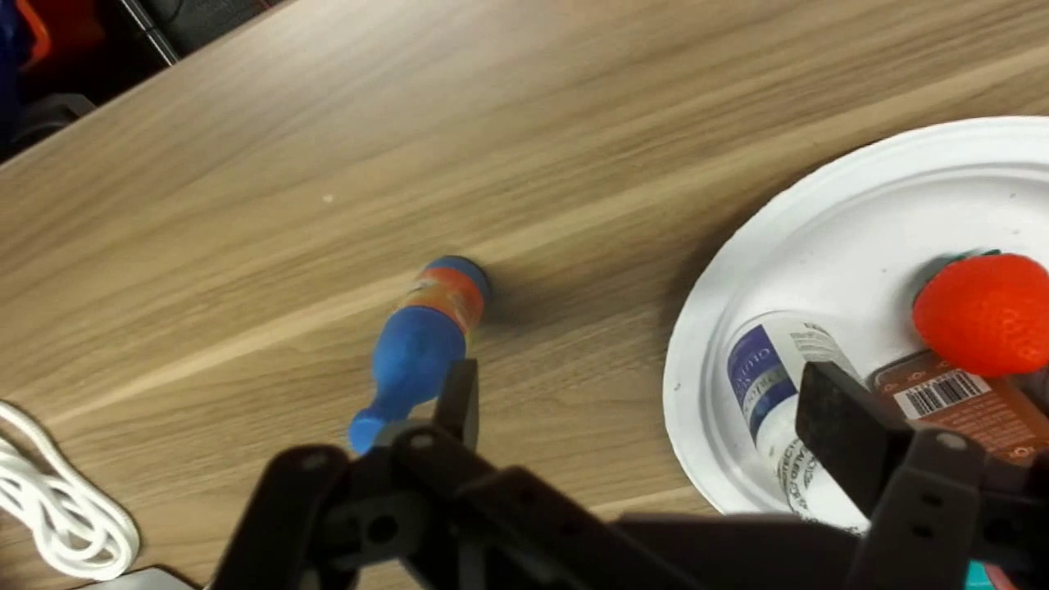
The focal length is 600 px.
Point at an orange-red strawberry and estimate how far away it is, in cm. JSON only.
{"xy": [983, 315], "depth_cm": 21.2}
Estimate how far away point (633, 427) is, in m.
0.30
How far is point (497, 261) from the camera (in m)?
0.27
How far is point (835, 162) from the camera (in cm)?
21.5
